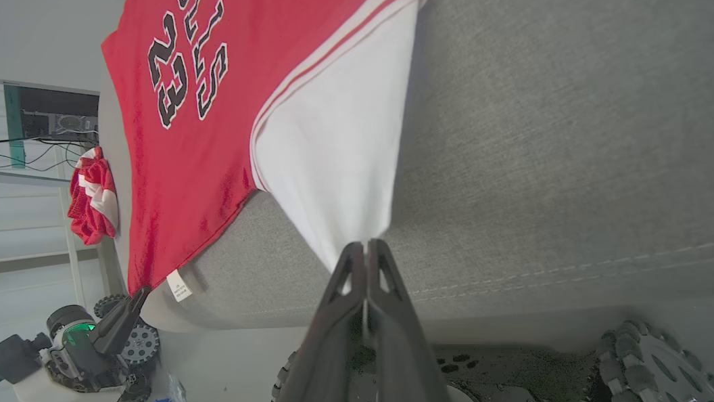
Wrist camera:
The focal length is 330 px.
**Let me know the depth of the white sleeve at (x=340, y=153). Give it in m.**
0.153 metres

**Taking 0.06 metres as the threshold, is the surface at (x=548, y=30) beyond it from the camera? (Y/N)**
Y

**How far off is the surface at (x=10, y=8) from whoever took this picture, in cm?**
65.9 centimetres

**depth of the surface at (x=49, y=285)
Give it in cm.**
187.7 centimetres

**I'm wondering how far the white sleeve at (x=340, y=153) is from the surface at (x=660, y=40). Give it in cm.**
11.5 centimetres

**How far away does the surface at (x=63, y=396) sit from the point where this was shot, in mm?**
313 millimetres

